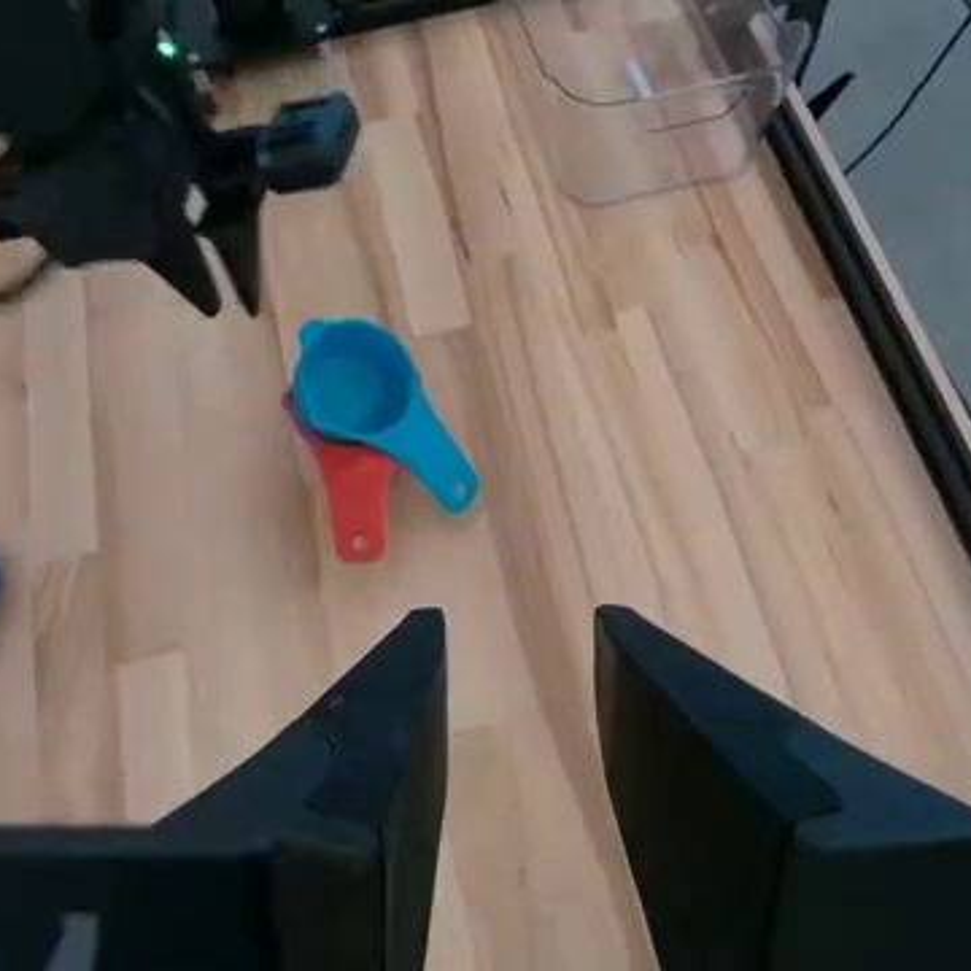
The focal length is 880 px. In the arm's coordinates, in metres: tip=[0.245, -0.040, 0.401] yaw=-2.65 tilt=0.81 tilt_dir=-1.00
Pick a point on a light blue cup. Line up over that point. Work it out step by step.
Light blue cup: at (360, 395)
Spot straight below the gripper: (531, 854)
Offset right in the picture ≈ -0.092 m
Offset up in the picture ≈ 0.249 m
Picture right, in the arm's axes = (cos(yaw), sin(yaw)) = (cos(-2.65), sin(-2.65)) = (-0.882, -0.472)
Picture up, in the arm's axes = (-sin(yaw), cos(yaw)) = (0.472, -0.882)
Move = offset right × picture right + offset up × picture up = -0.092 × (-0.882, -0.472) + 0.249 × (0.472, -0.882) = (0.199, -0.176) m
Target = tip + move = (0.245, -0.040) + (0.199, -0.176) = (0.444, -0.216) m
Distance to move = √(0.199² + (-0.176)²) = 0.266 m
Lined up already (within 0.02 m)? 0.266 ≥ 0.02, so no
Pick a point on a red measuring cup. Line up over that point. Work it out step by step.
Red measuring cup: at (354, 467)
Spot straight below the gripper: (531, 854)
Offset right in the picture ≈ -0.094 m
Offset up in the picture ≈ 0.205 m
Picture right, in the arm's axes = (cos(yaw), sin(yaw)) = (cos(-2.65), sin(-2.65)) = (-0.882, -0.472)
Picture up, in the arm's axes = (-sin(yaw), cos(yaw)) = (0.472, -0.882)
Move = offset right × picture right + offset up × picture up = -0.094 × (-0.882, -0.472) + 0.205 × (0.472, -0.882) = (0.180, -0.136) m
Target = tip + move = (0.245, -0.040) + (0.180, -0.136) = (0.425, -0.176) m
Distance to move = √(0.180² + (-0.136)²) = 0.226 m
Lined up already (within 0.02 m)? 0.226 ≥ 0.02, so no
